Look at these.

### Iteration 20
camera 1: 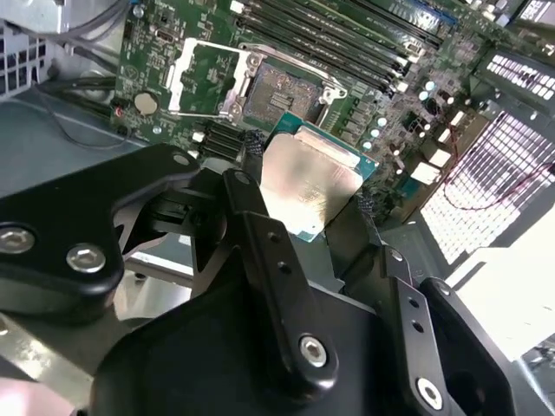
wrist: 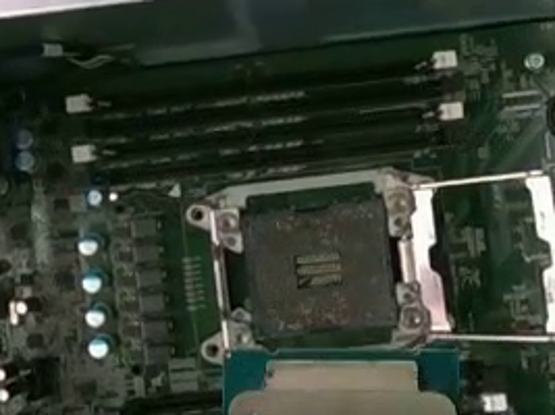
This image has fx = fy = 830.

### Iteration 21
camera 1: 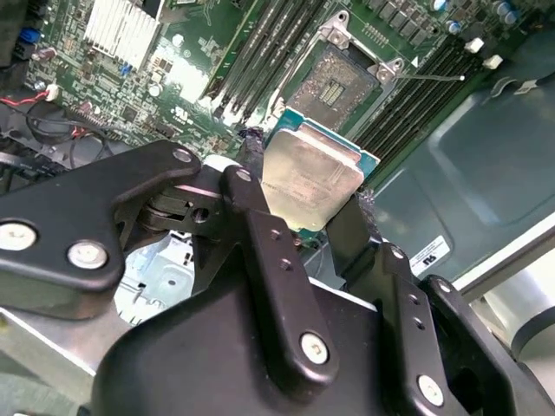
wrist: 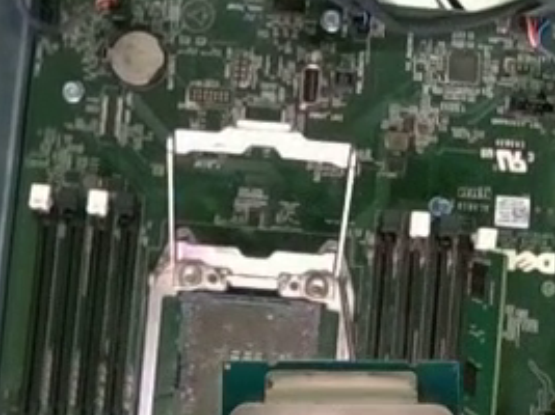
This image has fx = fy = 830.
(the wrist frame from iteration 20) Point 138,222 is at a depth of 13.2 in.
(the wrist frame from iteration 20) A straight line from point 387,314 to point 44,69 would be 6.6 in long.

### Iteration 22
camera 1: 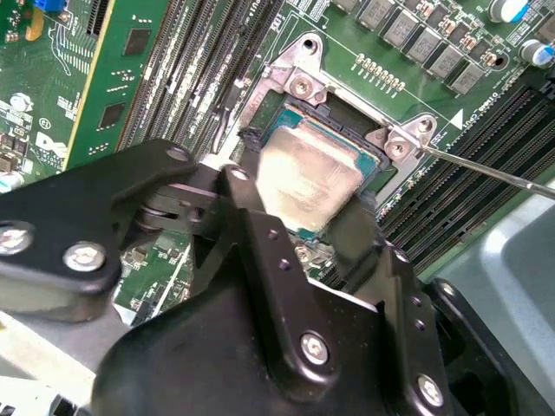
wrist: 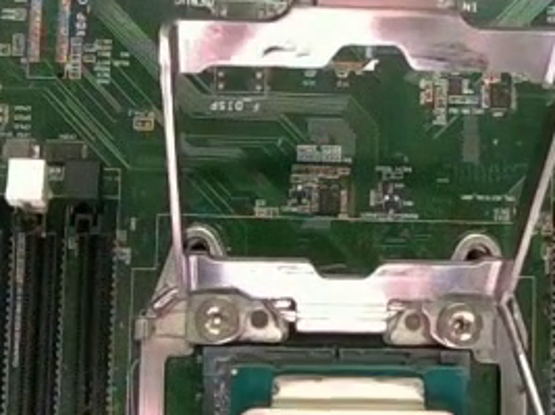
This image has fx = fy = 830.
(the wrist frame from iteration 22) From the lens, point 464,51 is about 6.4 in away.
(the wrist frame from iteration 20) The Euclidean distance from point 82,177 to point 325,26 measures 4.7 in.
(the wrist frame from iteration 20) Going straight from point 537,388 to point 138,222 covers 6.9 in.
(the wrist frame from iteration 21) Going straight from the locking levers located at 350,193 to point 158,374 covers 3.8 in.
